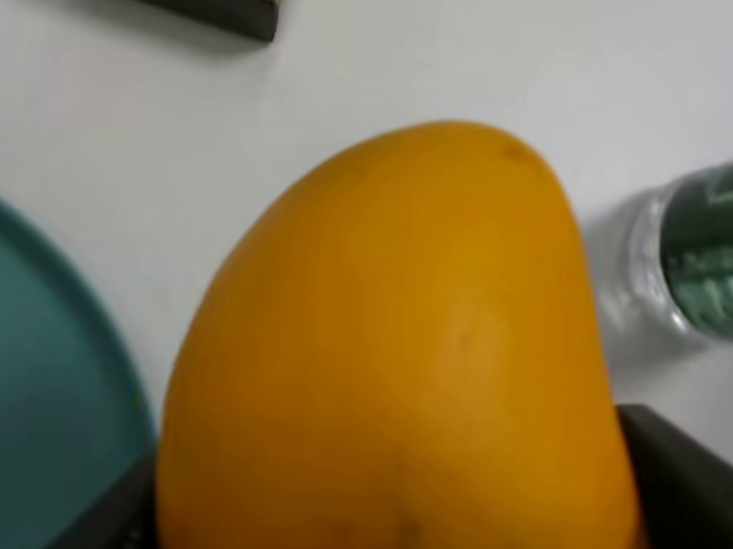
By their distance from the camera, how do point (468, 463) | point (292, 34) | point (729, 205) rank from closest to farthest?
point (468, 463), point (729, 205), point (292, 34)

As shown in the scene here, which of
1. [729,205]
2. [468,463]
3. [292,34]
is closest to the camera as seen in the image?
[468,463]

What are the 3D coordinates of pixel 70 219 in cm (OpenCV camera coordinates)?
(-9.7, -1.8, 24.8)

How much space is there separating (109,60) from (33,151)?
0.040m

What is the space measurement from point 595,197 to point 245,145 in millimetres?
130

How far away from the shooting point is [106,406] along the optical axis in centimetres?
24.3

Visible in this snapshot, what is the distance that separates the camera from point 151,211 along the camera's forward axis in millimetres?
252

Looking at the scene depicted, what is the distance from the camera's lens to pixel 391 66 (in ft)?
0.890

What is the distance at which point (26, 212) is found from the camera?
24.6 cm

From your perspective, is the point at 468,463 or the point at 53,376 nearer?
the point at 468,463

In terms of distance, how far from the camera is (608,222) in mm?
279

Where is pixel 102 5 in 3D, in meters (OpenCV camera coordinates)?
(-0.090, -0.092, 0.256)

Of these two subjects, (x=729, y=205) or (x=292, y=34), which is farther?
(x=292, y=34)

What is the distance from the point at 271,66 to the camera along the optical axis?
264 mm

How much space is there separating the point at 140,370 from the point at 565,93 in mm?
183

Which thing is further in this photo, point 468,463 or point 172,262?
point 172,262

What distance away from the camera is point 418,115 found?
271 millimetres

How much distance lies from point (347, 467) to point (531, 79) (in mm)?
236

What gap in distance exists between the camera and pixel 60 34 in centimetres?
25.3

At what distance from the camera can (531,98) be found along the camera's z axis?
0.279m

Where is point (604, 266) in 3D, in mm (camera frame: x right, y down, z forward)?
(88, -3, 277)

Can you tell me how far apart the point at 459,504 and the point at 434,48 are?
0.754 feet

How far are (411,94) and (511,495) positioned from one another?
217 mm
